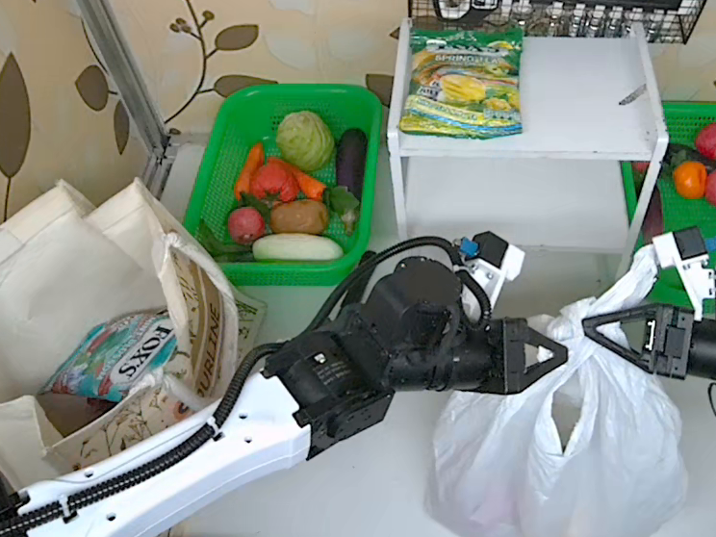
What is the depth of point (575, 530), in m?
0.768
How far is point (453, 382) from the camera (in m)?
0.610
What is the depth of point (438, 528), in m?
0.817
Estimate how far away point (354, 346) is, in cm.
57.4
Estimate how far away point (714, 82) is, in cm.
117.4
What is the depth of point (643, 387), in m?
0.691
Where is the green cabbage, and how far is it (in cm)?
(305, 140), 110.4 cm
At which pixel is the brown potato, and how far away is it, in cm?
(289, 217), 104.5 cm
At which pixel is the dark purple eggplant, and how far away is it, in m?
(351, 170), 1.123 m
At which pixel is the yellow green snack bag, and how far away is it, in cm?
(464, 84), 78.4 cm
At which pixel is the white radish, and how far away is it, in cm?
(273, 247), 103.4 cm
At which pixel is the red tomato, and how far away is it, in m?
(275, 177), 1.085 m
